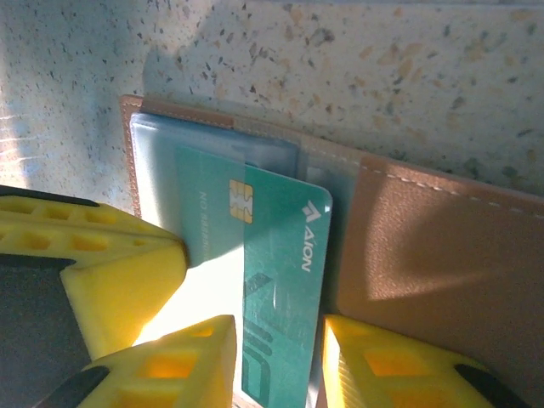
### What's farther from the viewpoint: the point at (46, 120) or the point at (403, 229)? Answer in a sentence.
The point at (46, 120) is further.

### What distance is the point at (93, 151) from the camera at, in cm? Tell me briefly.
About 17.2 centimeters from the camera.

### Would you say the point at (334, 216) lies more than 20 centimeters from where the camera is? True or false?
false

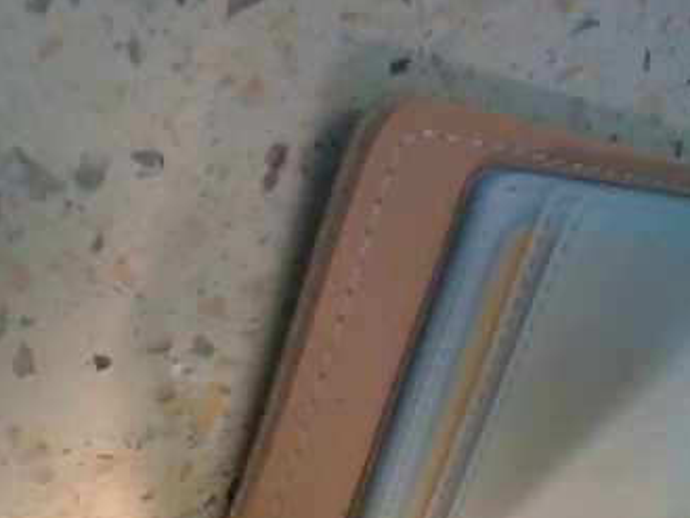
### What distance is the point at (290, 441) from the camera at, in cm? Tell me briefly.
About 8.2 centimeters from the camera.

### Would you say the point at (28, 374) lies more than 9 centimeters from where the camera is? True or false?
false

